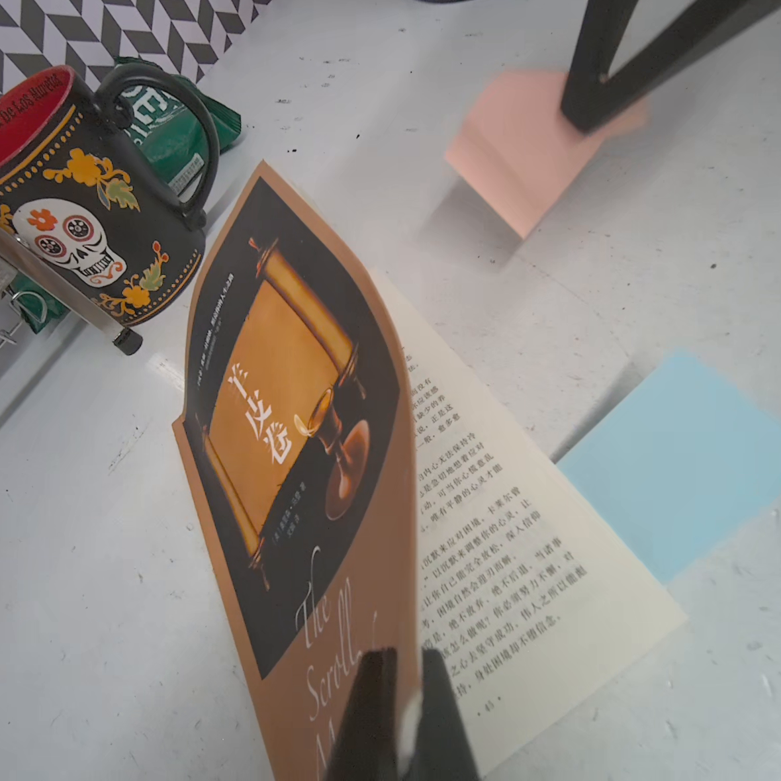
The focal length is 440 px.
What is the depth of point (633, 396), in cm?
17.9
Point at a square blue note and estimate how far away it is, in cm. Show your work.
Pixel: (683, 460)
Endpoints: (605, 519), (744, 396)
Apparent span = √((744 − 605)² + (519 − 396)²) = 186 px
True span ≈ 6.8 cm
Distance = focal length × true span / apparent span = 440 × 6.8 / 186 = 16.1 cm
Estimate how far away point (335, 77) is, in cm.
37.7
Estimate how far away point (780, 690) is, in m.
0.13
